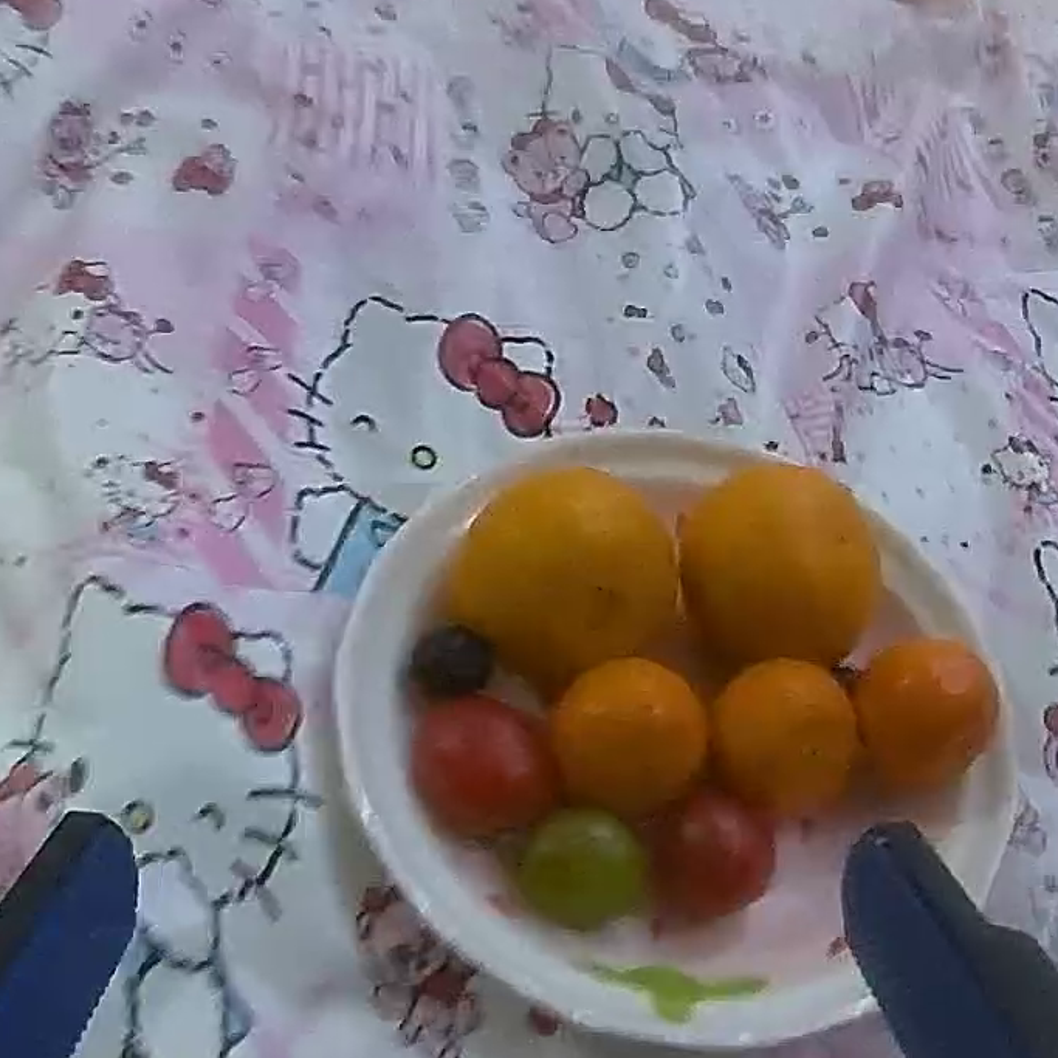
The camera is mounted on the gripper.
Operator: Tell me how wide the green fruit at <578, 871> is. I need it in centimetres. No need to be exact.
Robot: 3
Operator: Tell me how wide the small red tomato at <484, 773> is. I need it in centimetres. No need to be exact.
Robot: 4
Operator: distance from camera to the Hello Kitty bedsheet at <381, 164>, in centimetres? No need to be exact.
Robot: 40
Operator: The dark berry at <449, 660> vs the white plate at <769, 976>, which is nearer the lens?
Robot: white plate
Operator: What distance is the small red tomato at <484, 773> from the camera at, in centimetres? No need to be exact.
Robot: 24
